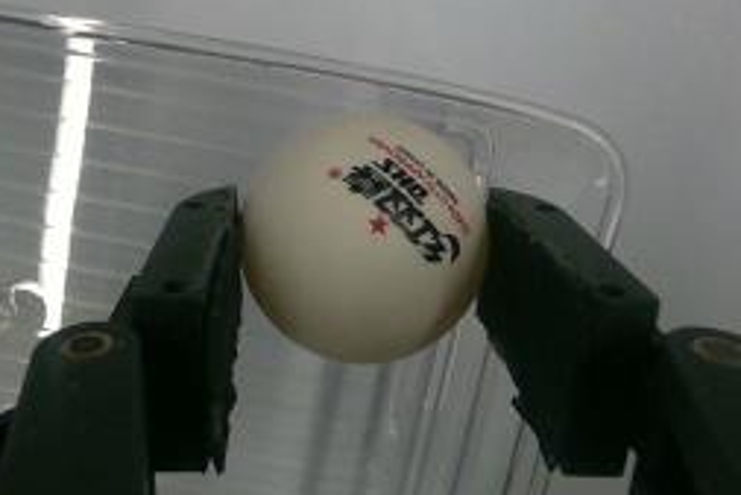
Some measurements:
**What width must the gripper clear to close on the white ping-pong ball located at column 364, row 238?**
34 millimetres

